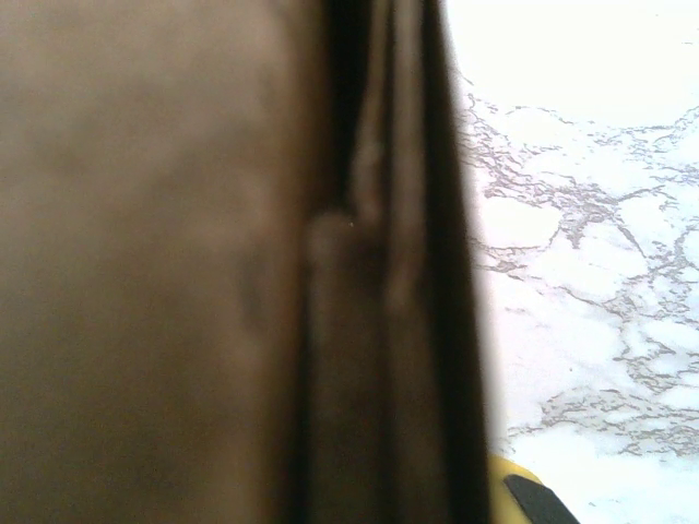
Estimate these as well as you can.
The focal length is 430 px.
point (x=446, y=34) or point (x=671, y=348) farther away: point (x=446, y=34)
true distance point (x=446, y=34) to point (x=547, y=97): 6 cm
greater camera distance (point (x=532, y=173), point (x=639, y=353)): point (x=532, y=173)
point (x=414, y=275) → point (x=671, y=348) length: 10 cm
point (x=547, y=97) depth from viewpoint: 20 cm
point (x=414, y=275) z-depth: 18 cm
point (x=486, y=356) camera depth: 17 cm
